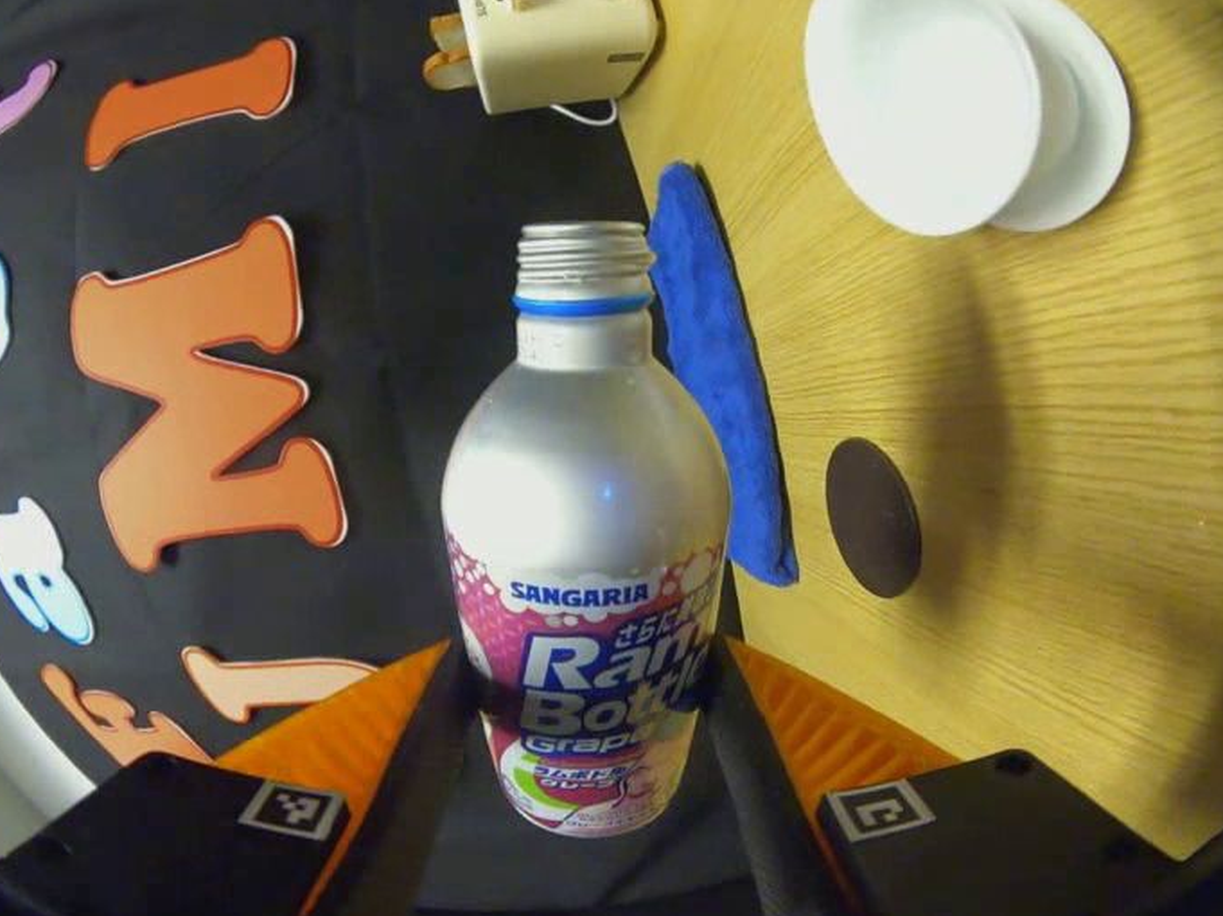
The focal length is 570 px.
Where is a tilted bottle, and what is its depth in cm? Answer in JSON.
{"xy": [584, 552], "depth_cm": 9.1}
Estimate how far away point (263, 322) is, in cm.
46.3
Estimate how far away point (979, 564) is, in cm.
17.3
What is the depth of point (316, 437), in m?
0.474
